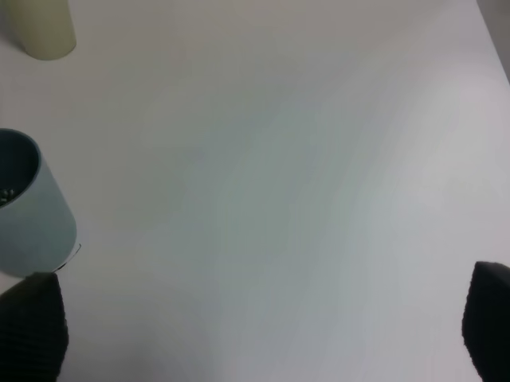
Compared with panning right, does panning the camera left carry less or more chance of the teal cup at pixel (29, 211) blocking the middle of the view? More
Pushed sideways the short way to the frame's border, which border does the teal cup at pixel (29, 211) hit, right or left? Left
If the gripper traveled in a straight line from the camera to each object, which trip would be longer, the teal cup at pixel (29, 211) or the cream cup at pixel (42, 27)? The cream cup
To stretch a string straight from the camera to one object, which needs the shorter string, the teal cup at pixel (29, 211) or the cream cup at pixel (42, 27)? The teal cup
